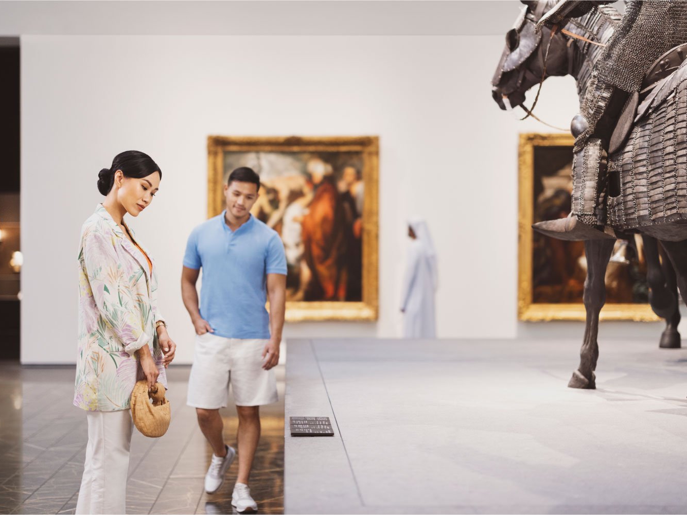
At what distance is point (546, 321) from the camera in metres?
10.2

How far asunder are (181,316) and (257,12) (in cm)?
429

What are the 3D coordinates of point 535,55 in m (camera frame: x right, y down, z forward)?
(1.28, -1.34, 4.69)

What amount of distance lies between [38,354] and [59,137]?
10.2ft

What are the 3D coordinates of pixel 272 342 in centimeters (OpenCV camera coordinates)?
(-44, 52, 428)

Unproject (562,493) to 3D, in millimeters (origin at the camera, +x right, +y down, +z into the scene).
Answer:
(734, 792, 2371)

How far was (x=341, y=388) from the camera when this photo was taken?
4325mm

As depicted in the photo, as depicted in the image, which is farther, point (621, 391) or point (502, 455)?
point (621, 391)

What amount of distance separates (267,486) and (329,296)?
219 inches

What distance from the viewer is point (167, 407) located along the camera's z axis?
2.90 meters

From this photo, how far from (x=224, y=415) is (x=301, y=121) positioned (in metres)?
4.71

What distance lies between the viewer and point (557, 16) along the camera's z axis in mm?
4032

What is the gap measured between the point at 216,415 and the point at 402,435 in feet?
5.61

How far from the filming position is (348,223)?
33.2ft

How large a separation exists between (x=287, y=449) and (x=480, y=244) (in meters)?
7.77

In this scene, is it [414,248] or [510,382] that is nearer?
[510,382]

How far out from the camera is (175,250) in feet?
32.6

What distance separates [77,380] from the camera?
2.81 meters

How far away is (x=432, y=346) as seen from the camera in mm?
6774

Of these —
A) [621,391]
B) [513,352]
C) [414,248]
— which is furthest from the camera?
[414,248]

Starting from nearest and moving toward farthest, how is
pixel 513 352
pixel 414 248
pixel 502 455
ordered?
pixel 502 455, pixel 513 352, pixel 414 248

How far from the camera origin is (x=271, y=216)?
10087 mm

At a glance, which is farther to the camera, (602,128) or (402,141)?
(402,141)
